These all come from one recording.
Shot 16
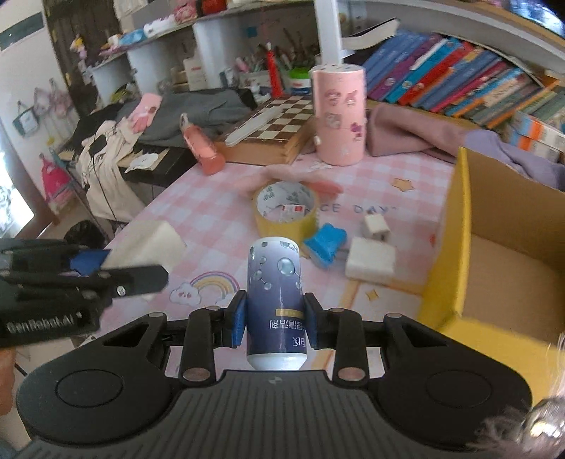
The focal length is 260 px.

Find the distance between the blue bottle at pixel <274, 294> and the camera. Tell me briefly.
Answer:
That's 121 millimetres.
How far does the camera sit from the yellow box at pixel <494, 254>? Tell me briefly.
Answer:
It's roughly 253 millimetres from the lens.
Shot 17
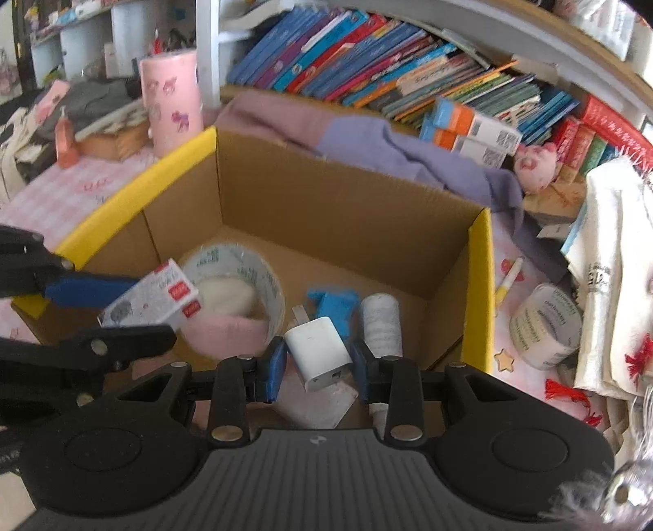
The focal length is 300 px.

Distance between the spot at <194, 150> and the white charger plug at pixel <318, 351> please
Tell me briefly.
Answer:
191 millimetres
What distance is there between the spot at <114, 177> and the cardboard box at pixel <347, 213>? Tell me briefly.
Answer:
Around 367 millimetres, point to point.
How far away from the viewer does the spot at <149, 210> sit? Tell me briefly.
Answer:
The spot at <149, 210> sits about 199 millimetres away.
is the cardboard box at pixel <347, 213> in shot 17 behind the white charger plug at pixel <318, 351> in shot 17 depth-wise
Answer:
Yes
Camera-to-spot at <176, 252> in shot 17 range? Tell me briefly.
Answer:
The spot at <176, 252> in shot 17 sits about 255 millimetres away.
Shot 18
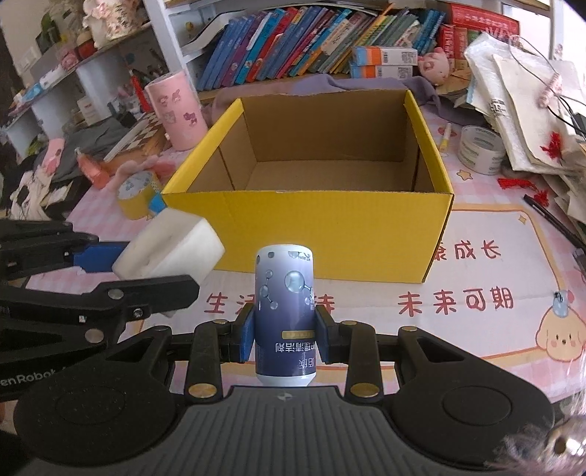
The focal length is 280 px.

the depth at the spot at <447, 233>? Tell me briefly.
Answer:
The spot at <447, 233> sits about 288 millimetres away.
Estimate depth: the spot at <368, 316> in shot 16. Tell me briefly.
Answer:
It's 241 millimetres away.
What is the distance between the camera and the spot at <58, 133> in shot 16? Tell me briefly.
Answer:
Somewhere near 1587 millimetres.
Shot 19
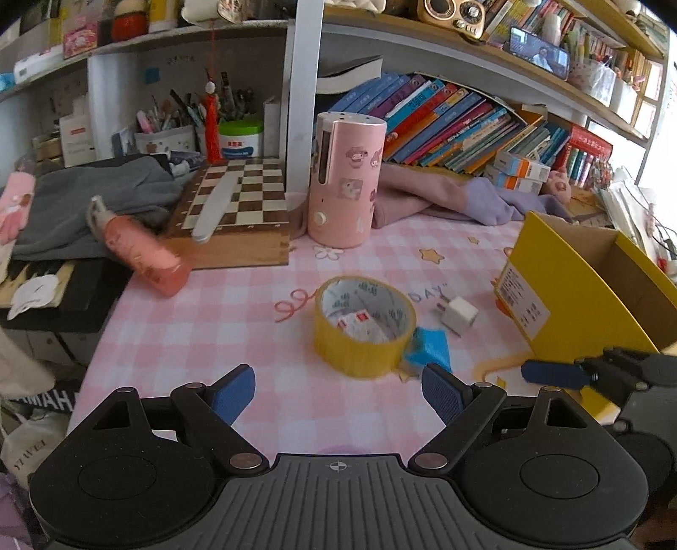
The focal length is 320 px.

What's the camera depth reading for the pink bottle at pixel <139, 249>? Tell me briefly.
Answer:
Maybe 274 millimetres.
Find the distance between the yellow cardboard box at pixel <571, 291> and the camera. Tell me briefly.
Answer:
Close to 246 millimetres.
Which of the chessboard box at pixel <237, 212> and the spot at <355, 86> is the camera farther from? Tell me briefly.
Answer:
The spot at <355, 86> lies farther out.
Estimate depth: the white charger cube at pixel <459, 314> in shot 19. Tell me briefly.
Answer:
I'd estimate 297 millimetres.
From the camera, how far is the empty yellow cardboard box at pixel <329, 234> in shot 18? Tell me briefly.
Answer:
Approximately 225 millimetres.
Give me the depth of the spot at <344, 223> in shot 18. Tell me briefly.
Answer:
Its depth is about 212 millimetres.
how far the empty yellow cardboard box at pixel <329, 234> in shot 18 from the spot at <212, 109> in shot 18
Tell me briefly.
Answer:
It's about 476 millimetres.
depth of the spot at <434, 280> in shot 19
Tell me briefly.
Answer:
The spot at <434, 280> in shot 19 sits about 372 millimetres away.
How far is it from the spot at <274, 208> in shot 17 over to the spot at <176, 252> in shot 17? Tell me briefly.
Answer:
Around 98 millimetres.
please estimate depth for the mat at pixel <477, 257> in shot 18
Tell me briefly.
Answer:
The depth is 259 millimetres.
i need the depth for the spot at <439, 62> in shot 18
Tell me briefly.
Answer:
That's 450 millimetres.
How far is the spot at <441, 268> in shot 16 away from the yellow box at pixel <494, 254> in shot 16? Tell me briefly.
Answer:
They're about 157 millimetres apart.
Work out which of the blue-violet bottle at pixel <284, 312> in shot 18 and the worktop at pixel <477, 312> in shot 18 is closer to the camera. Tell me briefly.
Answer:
The blue-violet bottle.
